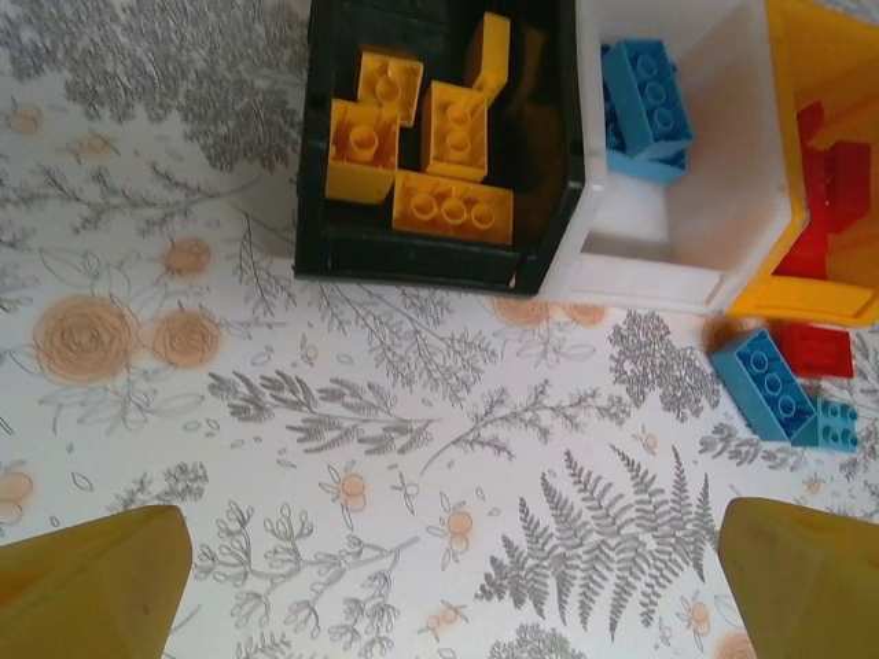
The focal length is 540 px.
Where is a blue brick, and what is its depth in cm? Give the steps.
Position in the image: (751, 367)
Edges: (739, 407), (792, 373)
Apparent size = √((792 − 739)² + (407 − 373)²) = 63 px
Real size ≈ 3.9 cm
Depth = focal length × real size ÷ apparent size = 540 × 3.9 ÷ 63 = 33.4 cm
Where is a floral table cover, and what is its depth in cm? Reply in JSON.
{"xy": [409, 472], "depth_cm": 26.8}
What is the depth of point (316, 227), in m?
0.23
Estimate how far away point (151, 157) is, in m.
0.26
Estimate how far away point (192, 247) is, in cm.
25.5
